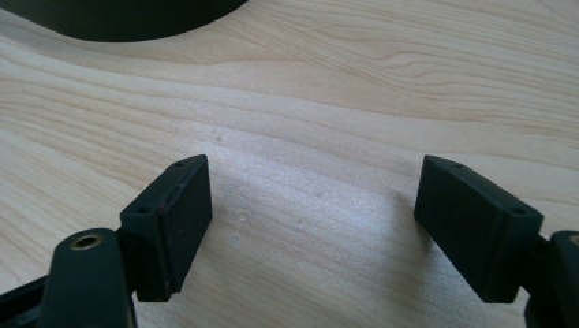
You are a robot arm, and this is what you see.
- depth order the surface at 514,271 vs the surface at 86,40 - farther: the surface at 86,40
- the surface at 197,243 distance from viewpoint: 3.2 in
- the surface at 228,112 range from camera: 4.9 in
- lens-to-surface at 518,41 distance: 5.7 in
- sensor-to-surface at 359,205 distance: 4.1 in
